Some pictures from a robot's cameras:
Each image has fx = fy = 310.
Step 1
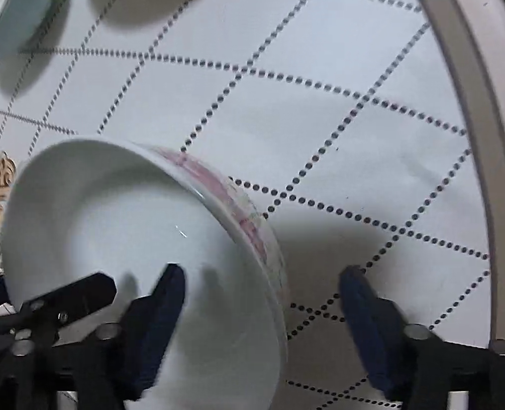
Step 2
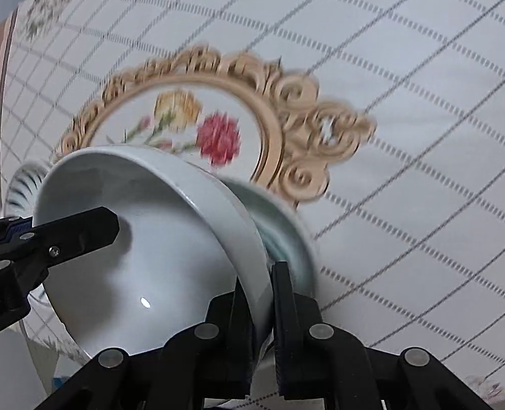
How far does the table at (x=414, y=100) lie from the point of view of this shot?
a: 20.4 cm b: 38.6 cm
a: 20.4 cm
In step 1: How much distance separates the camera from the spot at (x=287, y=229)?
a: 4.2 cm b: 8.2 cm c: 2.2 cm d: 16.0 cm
d: 16.0 cm
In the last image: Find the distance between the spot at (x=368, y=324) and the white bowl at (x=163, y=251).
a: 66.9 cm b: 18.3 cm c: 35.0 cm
b: 18.3 cm
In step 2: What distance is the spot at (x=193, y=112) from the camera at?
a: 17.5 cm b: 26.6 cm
b: 26.6 cm
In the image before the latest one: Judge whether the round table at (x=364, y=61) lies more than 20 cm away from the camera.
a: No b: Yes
a: No
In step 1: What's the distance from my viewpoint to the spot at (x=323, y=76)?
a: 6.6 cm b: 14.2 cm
b: 14.2 cm
